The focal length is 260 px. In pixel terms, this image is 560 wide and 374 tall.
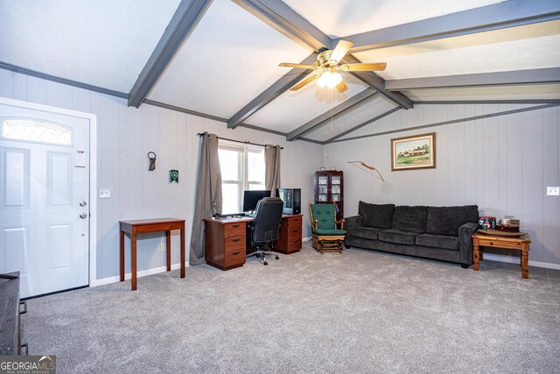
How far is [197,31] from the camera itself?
2.76 metres

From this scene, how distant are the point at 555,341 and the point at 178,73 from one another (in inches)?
178

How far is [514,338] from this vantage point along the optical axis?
2119 mm

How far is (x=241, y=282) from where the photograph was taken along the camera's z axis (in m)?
3.44

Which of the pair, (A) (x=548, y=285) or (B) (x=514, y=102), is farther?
(B) (x=514, y=102)

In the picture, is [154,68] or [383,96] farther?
[383,96]

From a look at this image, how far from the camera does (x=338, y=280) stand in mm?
3486

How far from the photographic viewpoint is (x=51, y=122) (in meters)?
3.06

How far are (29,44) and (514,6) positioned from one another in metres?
4.42

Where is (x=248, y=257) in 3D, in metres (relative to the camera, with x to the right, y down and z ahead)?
(-0.56, 1.25, 4.68)

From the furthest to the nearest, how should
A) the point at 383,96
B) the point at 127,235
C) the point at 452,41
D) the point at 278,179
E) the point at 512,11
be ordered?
the point at 278,179 → the point at 383,96 → the point at 127,235 → the point at 452,41 → the point at 512,11

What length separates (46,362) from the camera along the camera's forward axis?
1114 mm

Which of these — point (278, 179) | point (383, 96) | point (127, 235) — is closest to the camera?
point (127, 235)

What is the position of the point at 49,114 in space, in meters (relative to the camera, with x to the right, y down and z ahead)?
(-2.66, -0.84, 3.05)

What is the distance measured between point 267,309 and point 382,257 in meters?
2.86

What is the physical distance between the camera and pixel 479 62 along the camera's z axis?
3215 millimetres

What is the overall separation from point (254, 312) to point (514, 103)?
198 inches

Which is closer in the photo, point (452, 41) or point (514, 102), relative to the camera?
point (452, 41)

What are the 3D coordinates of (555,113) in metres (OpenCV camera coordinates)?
(4.09, -1.09, 3.94)

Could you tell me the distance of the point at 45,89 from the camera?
302 centimetres

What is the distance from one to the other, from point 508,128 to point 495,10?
111 inches

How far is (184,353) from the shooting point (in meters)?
1.95

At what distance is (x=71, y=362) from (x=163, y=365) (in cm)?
66
